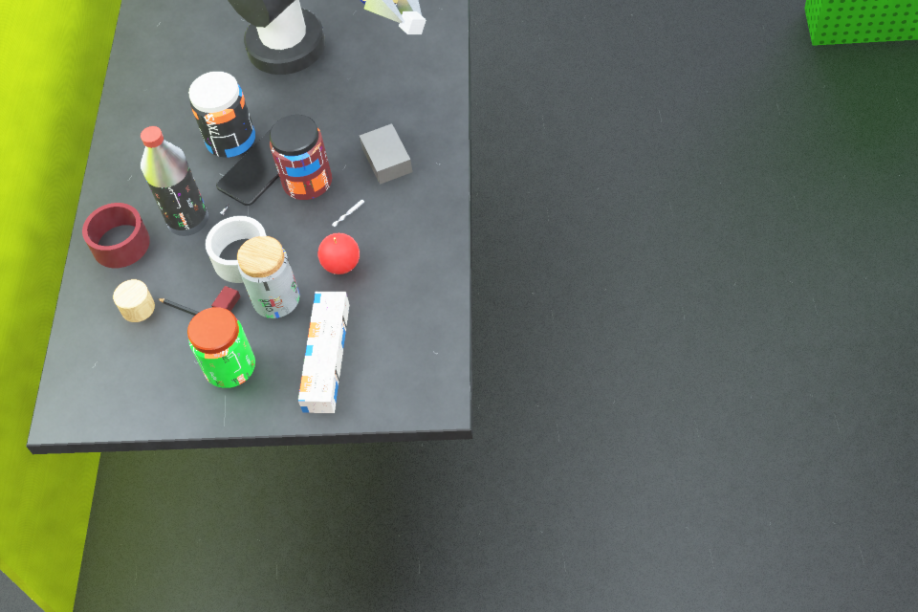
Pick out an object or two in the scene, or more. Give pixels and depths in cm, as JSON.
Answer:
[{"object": "bottle", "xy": [172, 185], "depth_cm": 184.5}, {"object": "cube", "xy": [412, 23], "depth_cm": 182.9}]

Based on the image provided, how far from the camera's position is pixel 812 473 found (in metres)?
2.43

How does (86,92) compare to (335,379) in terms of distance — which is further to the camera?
(86,92)

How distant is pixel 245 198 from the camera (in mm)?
1968

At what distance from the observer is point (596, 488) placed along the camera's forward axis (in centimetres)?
245.0

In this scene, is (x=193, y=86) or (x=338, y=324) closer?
(x=338, y=324)

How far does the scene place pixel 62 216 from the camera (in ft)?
7.97

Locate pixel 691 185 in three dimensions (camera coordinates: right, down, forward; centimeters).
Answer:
(53.4, -27.5, 284.0)

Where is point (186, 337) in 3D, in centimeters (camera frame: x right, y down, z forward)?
(-40.4, 4.6, 184.2)

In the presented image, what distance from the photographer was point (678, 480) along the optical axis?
8.021ft

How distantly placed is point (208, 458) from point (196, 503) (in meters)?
0.10

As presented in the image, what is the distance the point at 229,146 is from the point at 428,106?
33.4 centimetres

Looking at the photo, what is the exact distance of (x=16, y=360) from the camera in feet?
7.18

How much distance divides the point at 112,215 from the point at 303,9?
50.9 cm

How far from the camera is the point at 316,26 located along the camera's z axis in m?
2.13

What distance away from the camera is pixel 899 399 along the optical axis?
2503mm

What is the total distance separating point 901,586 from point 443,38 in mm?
1304

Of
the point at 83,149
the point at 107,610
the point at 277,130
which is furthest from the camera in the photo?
the point at 83,149
